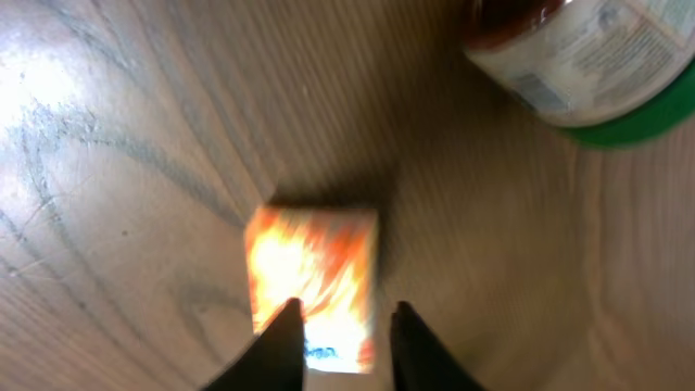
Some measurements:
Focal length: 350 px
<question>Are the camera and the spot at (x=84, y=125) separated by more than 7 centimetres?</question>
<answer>yes</answer>
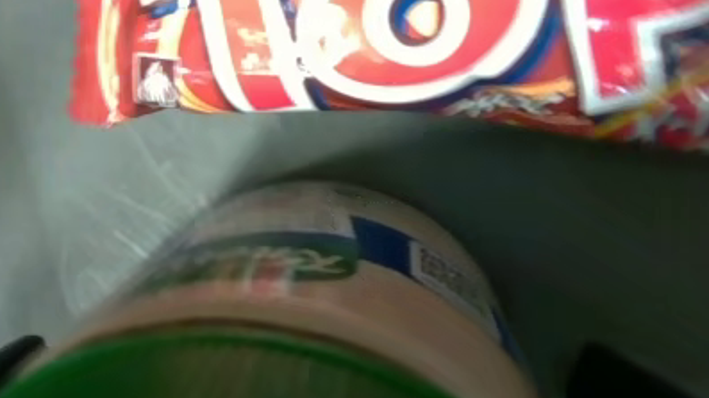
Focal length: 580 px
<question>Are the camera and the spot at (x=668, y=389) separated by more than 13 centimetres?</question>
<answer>no</answer>
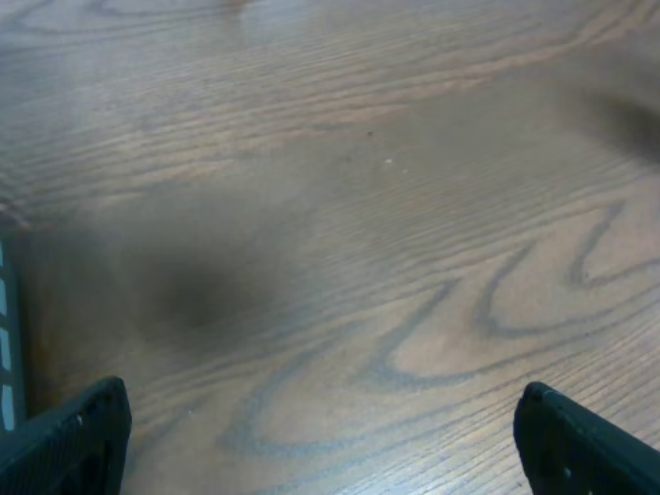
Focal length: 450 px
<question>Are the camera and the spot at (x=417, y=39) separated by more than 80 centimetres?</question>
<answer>no</answer>
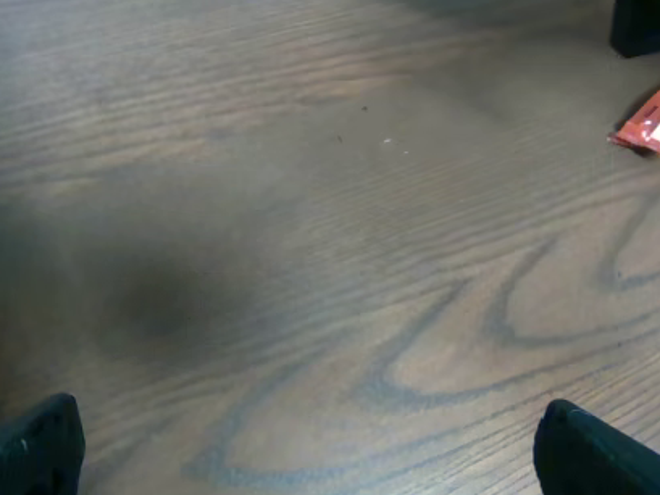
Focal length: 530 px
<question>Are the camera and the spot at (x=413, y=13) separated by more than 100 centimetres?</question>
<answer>no</answer>
